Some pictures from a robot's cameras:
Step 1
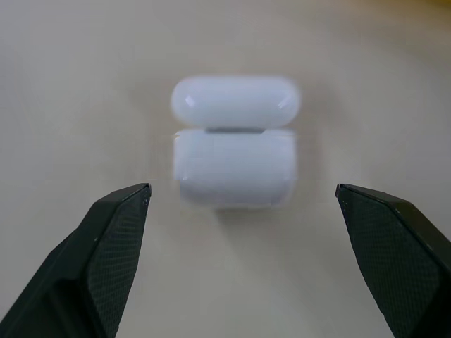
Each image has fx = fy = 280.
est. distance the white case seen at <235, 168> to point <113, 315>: 55 mm
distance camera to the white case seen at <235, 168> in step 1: 95 mm
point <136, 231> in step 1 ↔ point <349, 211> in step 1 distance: 69 mm
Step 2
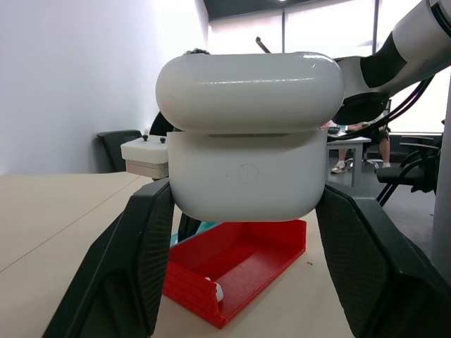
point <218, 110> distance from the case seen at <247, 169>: 23 mm
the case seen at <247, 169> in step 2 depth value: 86 mm
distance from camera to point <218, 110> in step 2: 72 mm
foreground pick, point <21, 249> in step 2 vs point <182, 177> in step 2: point <182, 177> in step 2
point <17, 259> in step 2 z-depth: 350 mm
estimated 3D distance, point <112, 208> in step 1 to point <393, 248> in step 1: 72 mm
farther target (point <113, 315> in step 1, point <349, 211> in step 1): point <349, 211> in step 1
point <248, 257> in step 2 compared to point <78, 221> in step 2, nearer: point <248, 257> in step 2
